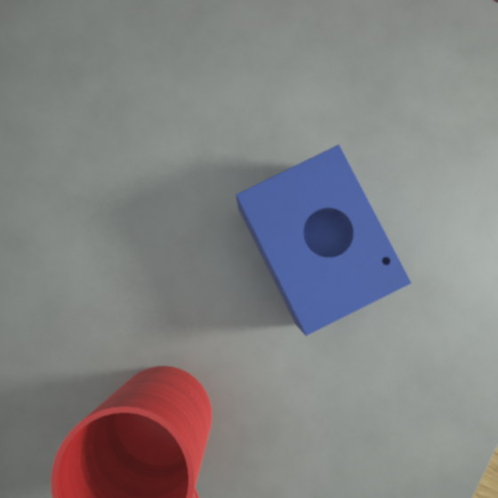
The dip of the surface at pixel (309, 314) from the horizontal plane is 0 degrees.
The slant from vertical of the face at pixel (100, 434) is 0 degrees.
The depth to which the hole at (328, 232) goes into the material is 0.7 inches.
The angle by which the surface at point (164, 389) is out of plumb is 0 degrees.
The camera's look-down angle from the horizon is 86 degrees.
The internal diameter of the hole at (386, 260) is 0.2 inches.
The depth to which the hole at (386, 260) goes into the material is 0.4 inches.
